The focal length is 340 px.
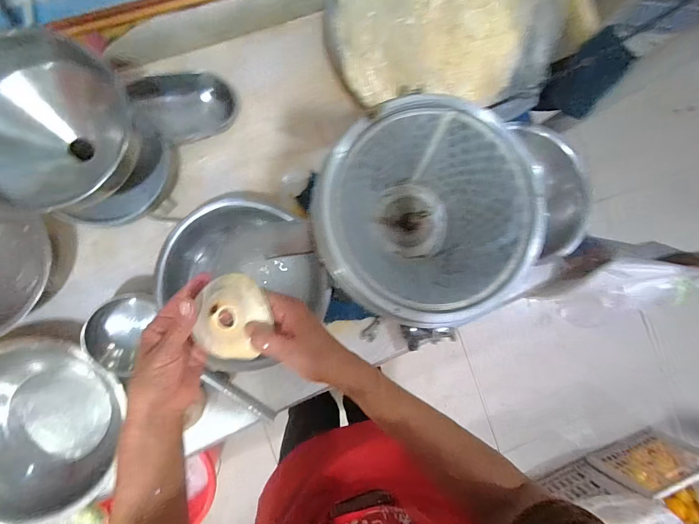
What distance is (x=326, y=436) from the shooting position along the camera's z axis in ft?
2.434

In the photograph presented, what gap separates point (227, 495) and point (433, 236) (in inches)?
51.88

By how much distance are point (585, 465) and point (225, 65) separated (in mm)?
1821

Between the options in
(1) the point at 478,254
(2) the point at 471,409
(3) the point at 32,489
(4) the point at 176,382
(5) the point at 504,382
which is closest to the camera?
(4) the point at 176,382

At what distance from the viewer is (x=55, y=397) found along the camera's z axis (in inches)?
26.06

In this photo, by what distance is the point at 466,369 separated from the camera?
4.274 feet

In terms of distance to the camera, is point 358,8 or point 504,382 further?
point 504,382

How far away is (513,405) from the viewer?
1.459 meters

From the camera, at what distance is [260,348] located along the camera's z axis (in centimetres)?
33.3

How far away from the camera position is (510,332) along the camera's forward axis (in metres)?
1.402

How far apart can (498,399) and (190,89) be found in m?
1.602

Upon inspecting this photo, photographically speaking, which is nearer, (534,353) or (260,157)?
(260,157)

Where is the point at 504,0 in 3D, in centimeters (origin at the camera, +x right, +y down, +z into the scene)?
(29.5, -49.8, 64.1)

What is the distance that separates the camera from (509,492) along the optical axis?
0.312 meters

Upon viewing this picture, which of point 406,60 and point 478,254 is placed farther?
point 406,60

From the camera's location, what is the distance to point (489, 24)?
62.6cm

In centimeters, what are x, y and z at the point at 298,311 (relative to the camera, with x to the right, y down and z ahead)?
(-5.2, 5.0, 34.2)

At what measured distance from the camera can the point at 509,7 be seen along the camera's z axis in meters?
0.641

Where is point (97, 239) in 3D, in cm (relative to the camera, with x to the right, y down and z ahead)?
(-52.2, -4.8, 69.4)

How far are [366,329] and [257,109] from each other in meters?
0.544

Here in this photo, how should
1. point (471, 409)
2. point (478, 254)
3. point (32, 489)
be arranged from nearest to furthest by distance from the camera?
point (478, 254) < point (32, 489) < point (471, 409)

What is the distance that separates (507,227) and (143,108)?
675mm

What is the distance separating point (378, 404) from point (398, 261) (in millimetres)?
168
